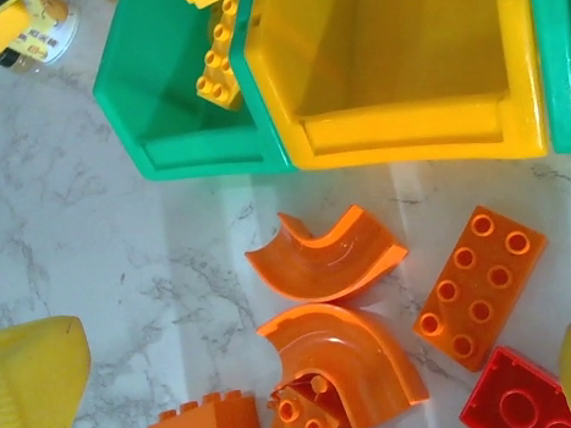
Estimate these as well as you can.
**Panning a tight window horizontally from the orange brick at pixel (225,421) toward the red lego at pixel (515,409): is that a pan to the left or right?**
right

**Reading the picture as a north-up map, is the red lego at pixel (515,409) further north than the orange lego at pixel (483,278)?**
no

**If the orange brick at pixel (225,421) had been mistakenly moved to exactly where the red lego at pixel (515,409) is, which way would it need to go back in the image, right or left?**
left

